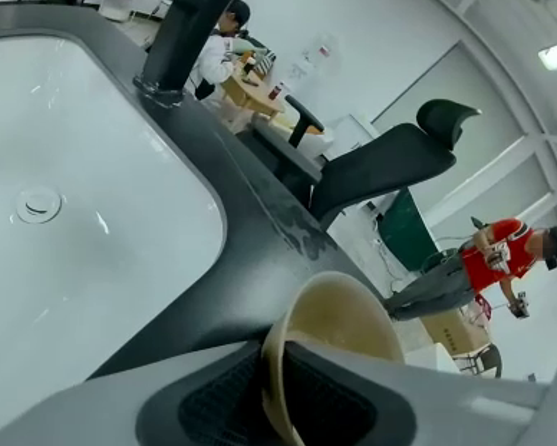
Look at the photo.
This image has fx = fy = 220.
Question: Now determine: the surface at (355, 114) or the surface at (92, 171), which is farther from the camera?
A: the surface at (355, 114) B: the surface at (92, 171)
Answer: A

Question: What's the z-distance of the surface at (198, 210) from the camera?
A: 0.28 meters B: 0.17 meters
Answer: B

Question: From the surface at (412, 254), how far is the surface at (297, 76)?
A: 4.24 meters B: 2.74 meters
Answer: B

Question: Answer this for the image: the surface at (412, 254) closer to the camera than the surface at (336, 228)?
A: No B: Yes
Answer: A

